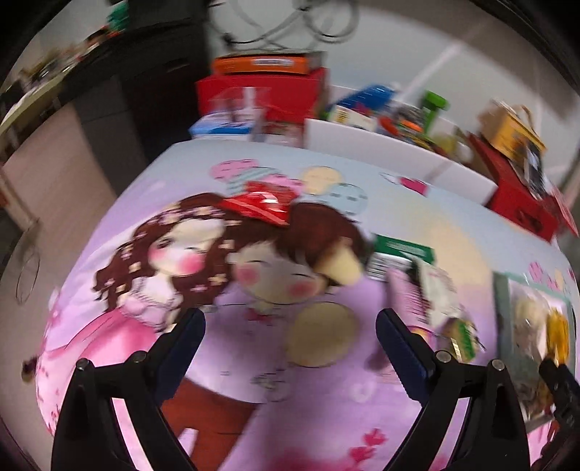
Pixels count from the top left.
[request] How far from the camera would you say point [248, 65] is? Round it.
[reply] 39 cm
[request] How much distance separates the camera from point [115, 349]? Round it.
[reply] 16 cm
[request] Okay, point [273, 291] versus point [262, 370]: which one's closer to the camera?
[reply] Point [262, 370]
[request] Compared with point [373, 387], is point [322, 85] farther from the camera? Answer yes or no.
[reply] Yes
[request] Please report the distance between the lens and point [303, 407]. Round it.
[reply] 15 cm
[request] How far do you reckon point [322, 85] is from point [373, 387]? Round it.
[reply] 60 cm
